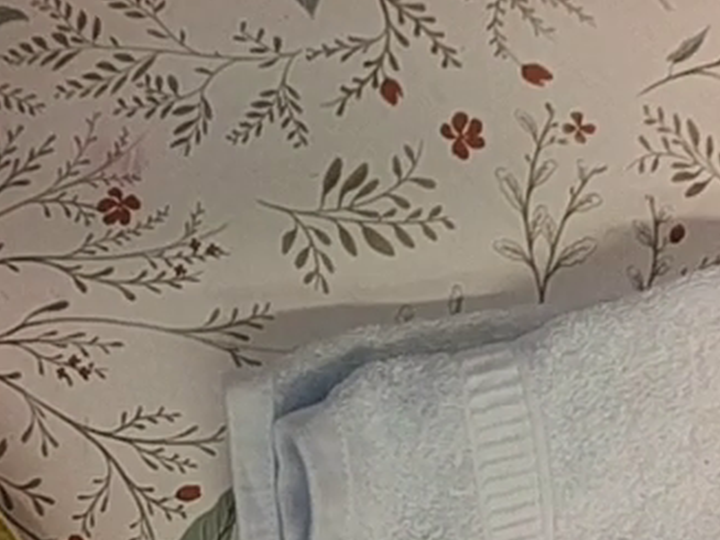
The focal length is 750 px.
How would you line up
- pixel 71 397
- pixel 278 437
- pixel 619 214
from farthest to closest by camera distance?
pixel 619 214, pixel 71 397, pixel 278 437

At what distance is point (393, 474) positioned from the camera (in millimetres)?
233

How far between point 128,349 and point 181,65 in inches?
4.17

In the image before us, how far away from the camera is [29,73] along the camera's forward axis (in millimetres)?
265

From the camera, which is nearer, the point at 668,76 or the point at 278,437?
the point at 278,437

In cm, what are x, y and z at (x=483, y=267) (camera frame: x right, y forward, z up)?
(4.4, 26.5, 0.1)

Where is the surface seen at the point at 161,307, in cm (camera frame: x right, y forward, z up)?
(-6.9, 25.5, -1.3)

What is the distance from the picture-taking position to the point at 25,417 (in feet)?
0.808

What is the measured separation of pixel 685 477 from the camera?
237 mm

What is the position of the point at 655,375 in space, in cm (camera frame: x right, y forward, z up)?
(9.8, 23.7, -3.6)

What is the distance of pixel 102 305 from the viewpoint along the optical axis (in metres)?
0.254

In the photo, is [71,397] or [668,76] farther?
[668,76]

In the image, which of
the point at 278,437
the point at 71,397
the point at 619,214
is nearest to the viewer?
the point at 278,437

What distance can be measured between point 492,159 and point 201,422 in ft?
0.458

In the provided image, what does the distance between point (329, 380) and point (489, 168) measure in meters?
0.097

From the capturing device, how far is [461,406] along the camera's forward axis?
231 mm

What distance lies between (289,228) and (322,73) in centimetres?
5.9

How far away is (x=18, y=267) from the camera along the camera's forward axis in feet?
0.834

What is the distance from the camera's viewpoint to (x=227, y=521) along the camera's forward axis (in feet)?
0.806

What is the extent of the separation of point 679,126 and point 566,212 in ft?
0.205

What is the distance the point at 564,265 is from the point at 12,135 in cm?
21.2

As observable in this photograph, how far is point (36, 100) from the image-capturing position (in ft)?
0.865

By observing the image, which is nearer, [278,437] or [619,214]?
[278,437]
